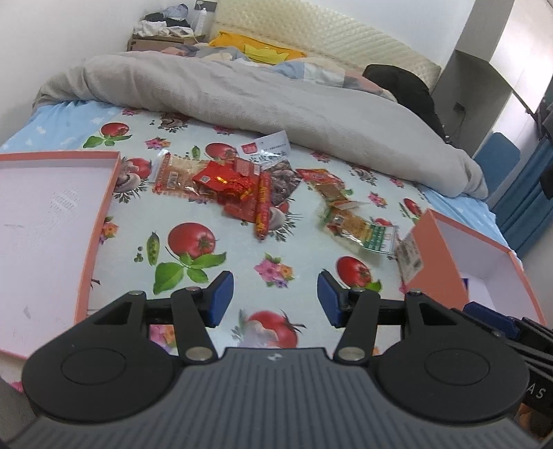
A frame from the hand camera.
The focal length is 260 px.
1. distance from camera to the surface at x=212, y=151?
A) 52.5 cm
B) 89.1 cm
A
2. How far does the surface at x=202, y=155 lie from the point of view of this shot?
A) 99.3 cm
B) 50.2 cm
B
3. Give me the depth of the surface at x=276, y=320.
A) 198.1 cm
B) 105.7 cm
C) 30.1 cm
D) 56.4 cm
C
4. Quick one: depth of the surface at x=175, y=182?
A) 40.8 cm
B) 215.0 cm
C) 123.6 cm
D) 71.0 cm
A
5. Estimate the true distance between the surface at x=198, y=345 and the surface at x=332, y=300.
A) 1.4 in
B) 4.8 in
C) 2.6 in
C
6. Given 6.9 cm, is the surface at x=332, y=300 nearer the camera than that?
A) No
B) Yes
A
